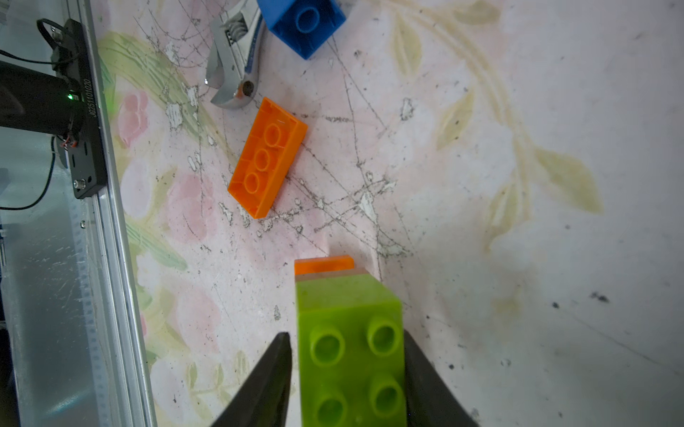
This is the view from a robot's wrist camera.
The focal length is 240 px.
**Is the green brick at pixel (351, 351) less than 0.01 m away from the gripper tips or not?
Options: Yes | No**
No

